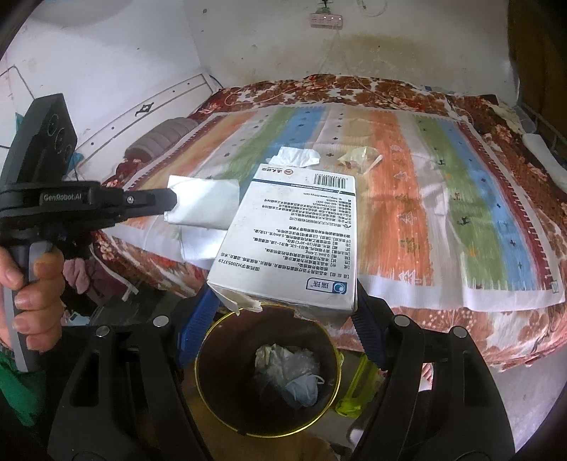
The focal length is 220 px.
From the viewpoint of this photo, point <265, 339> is 0.48 metres away.
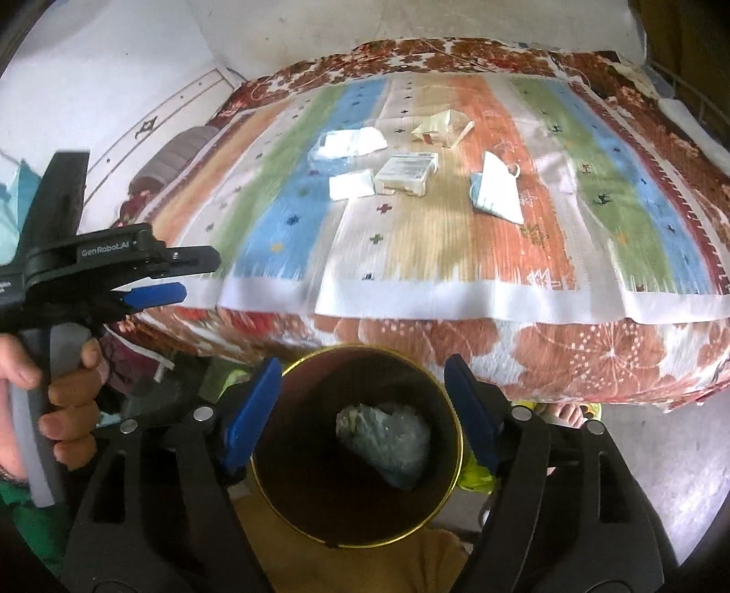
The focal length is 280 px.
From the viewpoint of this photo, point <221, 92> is 1.08 metres away.
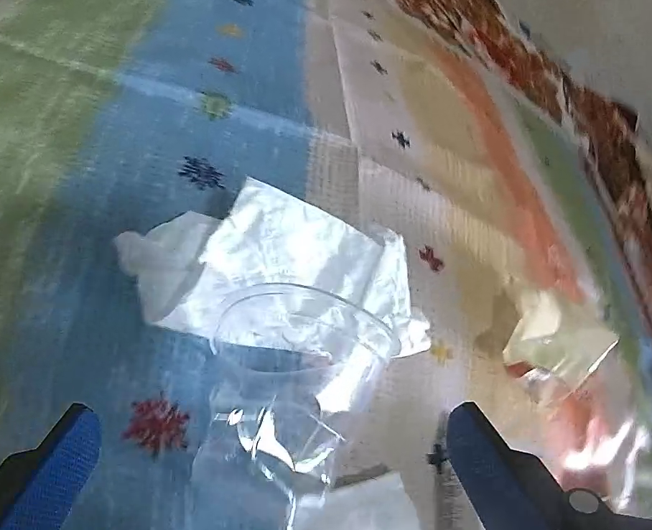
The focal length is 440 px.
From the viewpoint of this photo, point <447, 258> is 0.28 metres away.
